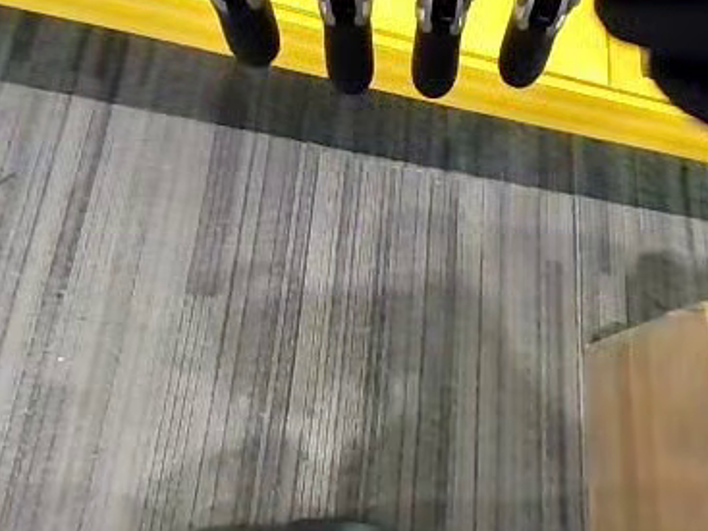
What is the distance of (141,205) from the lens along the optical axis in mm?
607

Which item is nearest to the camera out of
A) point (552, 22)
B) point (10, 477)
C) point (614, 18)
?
point (614, 18)

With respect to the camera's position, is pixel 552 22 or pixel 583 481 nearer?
pixel 552 22

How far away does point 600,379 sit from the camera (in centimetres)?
59.1

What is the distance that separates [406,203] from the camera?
644 millimetres

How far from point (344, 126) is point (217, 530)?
0.425m

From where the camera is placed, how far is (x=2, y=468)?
0.511m

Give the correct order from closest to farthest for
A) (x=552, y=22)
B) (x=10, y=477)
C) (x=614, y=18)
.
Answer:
(x=614, y=18), (x=552, y=22), (x=10, y=477)

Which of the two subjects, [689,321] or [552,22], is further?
[689,321]

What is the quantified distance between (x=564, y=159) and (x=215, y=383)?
0.465m

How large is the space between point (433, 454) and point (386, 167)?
308 mm

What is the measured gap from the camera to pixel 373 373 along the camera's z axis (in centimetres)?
57.7

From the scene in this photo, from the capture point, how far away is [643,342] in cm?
58.0

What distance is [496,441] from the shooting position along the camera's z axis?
22.20 inches

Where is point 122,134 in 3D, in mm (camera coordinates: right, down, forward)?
(-230, -130, 631)

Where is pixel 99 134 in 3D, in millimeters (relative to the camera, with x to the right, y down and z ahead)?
(-251, -129, 628)

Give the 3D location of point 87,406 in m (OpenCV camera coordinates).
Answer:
(-0.230, 0.124, 0.537)

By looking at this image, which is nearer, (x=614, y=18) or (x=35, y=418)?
(x=614, y=18)

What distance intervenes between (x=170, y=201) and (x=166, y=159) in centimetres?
4.7

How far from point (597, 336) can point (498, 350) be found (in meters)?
0.114

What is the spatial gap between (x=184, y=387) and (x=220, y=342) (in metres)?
0.051

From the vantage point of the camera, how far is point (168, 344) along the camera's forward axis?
0.563 metres

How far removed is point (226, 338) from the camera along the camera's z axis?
0.572m
